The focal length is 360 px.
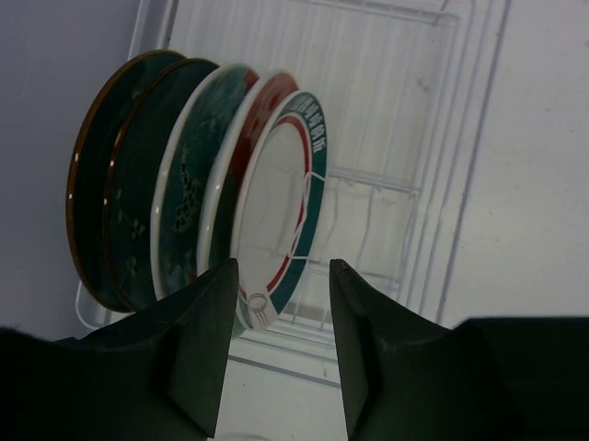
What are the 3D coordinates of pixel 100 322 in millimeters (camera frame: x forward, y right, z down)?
(432, -238, 119)

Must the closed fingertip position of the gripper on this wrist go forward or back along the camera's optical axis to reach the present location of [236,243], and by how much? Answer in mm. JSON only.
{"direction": "forward", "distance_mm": 64}

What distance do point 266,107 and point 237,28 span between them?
0.834 feet

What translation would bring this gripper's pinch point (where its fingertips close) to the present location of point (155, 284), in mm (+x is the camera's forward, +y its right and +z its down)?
(63, -78, 19)

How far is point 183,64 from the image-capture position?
0.792ft

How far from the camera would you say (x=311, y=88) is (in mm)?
409

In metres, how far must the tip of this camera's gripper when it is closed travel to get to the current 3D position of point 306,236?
0.24

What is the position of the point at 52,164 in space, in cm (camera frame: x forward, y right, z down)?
(35.3, -24.2, -6.0)

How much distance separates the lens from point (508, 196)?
392 mm

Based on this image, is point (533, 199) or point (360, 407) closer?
point (360, 407)

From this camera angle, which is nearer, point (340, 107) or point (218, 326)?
point (218, 326)

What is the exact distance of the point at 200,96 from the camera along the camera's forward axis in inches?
8.39

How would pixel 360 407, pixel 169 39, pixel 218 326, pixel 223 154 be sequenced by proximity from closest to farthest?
pixel 360 407
pixel 218 326
pixel 223 154
pixel 169 39

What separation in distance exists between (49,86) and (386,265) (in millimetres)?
379

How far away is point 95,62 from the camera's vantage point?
1.236ft

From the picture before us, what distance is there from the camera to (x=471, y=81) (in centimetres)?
39.6

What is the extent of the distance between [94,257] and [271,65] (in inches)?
11.79

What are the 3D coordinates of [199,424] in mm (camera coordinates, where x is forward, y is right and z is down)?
(90, -25, 51)

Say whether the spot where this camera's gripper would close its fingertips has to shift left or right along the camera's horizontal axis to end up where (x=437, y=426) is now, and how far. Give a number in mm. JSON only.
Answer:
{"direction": "right", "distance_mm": 23}

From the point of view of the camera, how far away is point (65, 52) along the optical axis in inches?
13.32

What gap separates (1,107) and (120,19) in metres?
0.18

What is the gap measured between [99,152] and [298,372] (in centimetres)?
31.6

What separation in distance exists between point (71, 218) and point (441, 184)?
1.151 feet

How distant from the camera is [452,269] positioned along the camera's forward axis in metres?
0.40

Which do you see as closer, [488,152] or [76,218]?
[76,218]

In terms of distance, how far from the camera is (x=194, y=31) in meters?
0.42

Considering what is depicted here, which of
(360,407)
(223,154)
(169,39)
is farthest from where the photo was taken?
(169,39)
